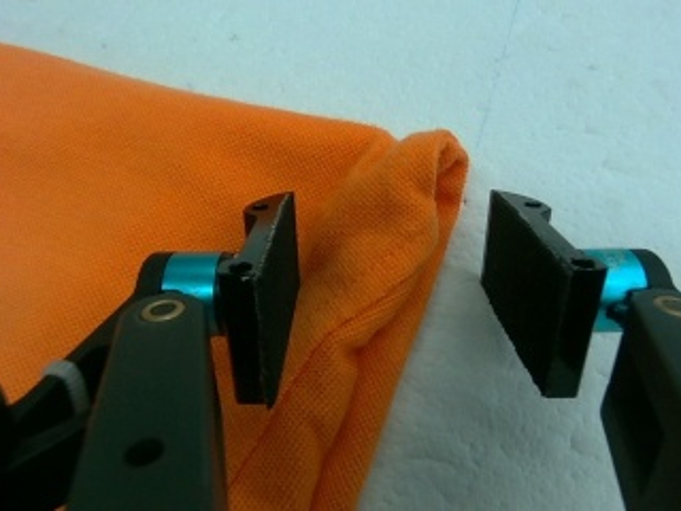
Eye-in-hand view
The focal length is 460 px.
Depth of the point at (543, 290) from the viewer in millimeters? approx. 75mm
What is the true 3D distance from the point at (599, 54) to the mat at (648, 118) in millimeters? approx. 24mm
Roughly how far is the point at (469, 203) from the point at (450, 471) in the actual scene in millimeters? approx. 63mm
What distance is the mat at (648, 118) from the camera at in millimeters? approx. 121mm
